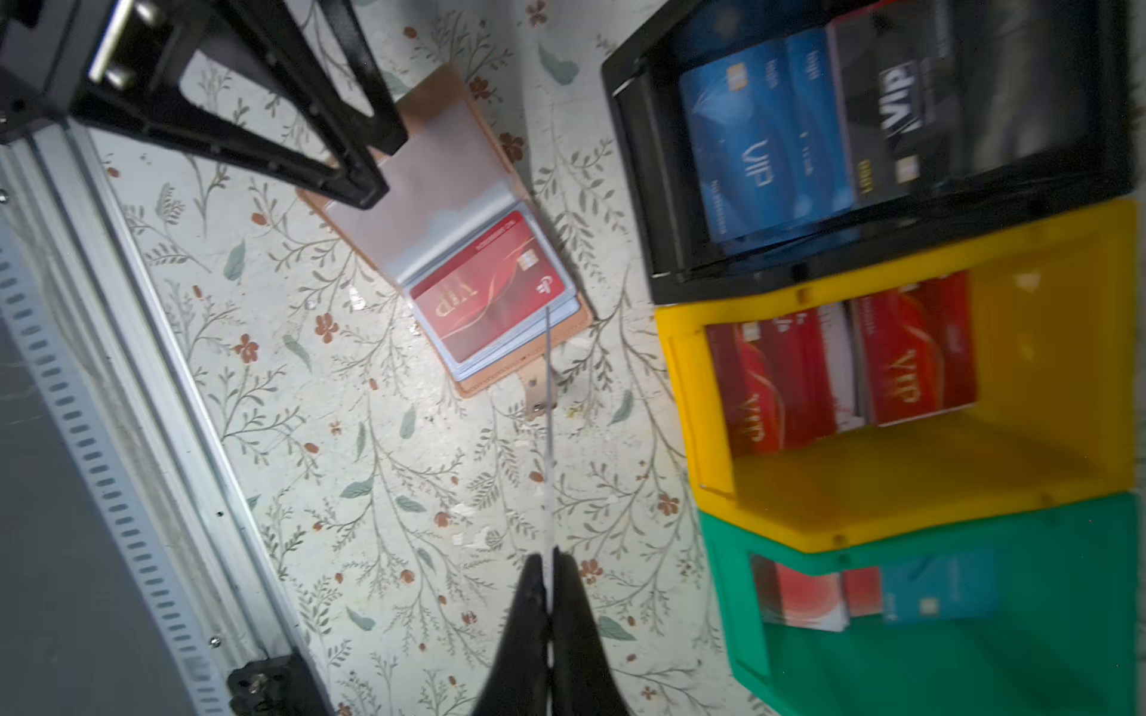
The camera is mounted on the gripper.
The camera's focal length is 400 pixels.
To reach the red credit card located at x=499, y=279, the green bin located at x=997, y=667 would have to move horizontally in the image, toward the left.
The answer for where the green bin located at x=997, y=667 is vertically in the image relative to the red credit card located at x=499, y=279 is down.
